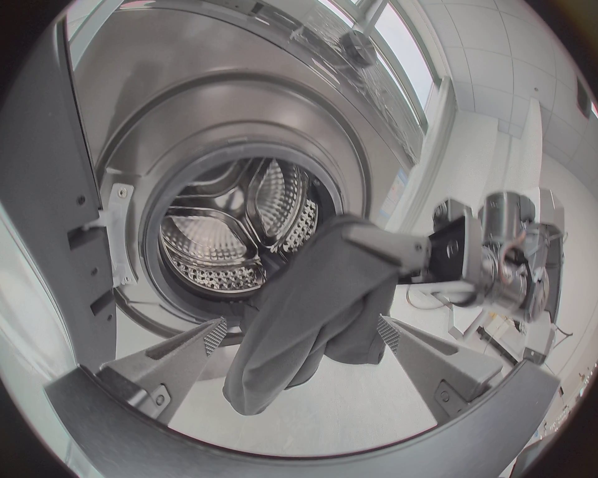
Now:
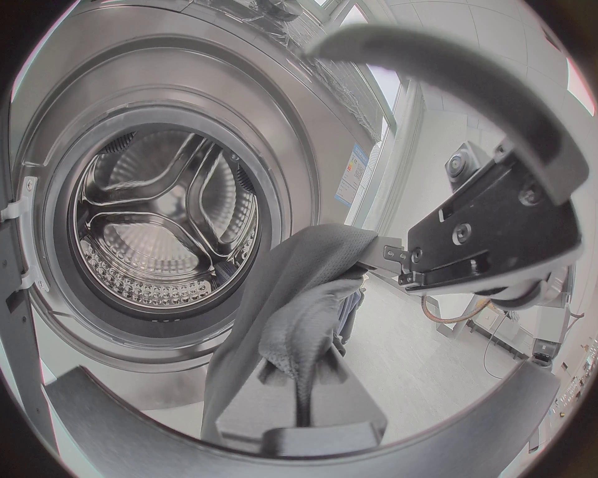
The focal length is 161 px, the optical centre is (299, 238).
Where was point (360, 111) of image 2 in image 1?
[407, 141]
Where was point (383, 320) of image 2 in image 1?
[399, 317]
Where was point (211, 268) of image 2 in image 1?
[256, 257]
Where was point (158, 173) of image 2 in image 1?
[219, 175]
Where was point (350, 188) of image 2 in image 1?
[391, 203]
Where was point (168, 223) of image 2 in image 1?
[225, 218]
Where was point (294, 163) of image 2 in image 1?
[356, 187]
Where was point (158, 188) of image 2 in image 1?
[217, 187]
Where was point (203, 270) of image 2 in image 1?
[249, 258]
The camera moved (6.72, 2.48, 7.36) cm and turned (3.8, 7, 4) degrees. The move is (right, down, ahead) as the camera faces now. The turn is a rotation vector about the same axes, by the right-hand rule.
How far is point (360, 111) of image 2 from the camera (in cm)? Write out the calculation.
Same point in image 1: (407, 141)
Lens distortion: too large to triangulate
Estimated depth ~ 21.6 cm
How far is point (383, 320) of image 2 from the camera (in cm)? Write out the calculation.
Same point in image 1: (399, 317)
Lens distortion: too large to triangulate
Estimated depth ~ 109.9 cm
